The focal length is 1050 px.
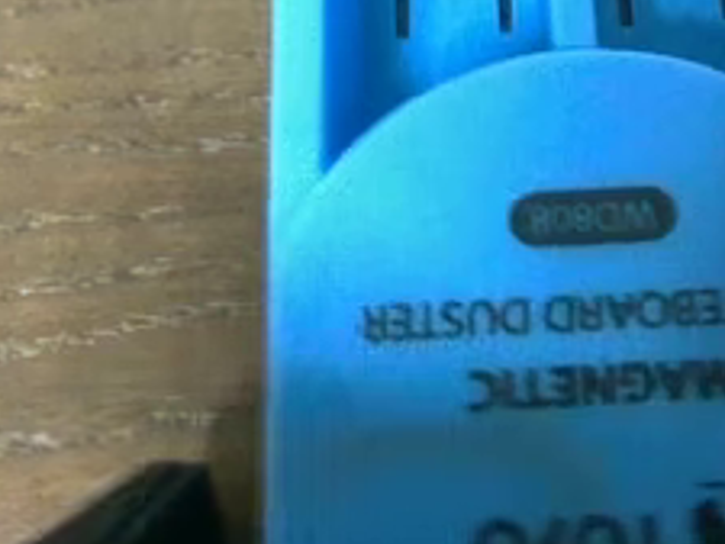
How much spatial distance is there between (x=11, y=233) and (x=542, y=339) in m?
0.066

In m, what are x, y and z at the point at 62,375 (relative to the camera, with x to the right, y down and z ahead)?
(-0.030, 0.010, 0.115)

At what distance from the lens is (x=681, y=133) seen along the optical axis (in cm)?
7.8

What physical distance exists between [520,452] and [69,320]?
0.059 m

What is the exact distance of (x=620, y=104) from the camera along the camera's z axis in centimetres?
7.9

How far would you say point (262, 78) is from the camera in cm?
11.8

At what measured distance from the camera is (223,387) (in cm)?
11.1

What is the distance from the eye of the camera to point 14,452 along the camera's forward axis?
11.4cm

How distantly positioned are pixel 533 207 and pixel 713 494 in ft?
0.080

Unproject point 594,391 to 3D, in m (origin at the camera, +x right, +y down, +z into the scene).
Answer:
(0.017, 0.008, 0.074)

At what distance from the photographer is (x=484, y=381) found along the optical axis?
76 millimetres

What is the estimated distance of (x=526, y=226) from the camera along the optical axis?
78 millimetres

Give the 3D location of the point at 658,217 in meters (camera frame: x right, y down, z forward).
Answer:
(0.022, -0.004, 0.077)

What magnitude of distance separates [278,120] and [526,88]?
22 millimetres

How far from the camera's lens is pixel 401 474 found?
0.075 m

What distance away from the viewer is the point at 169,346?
0.113 metres

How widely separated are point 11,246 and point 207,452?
1.22 inches

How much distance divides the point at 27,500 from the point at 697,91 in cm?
7.7
